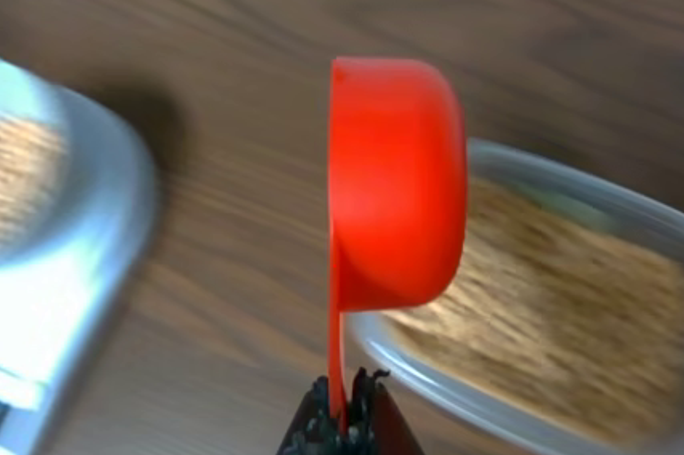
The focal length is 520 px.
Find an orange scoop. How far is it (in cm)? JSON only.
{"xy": [398, 164], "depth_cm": 10.3}
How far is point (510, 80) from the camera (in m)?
0.34
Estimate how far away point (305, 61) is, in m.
0.36
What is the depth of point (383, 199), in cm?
10.2
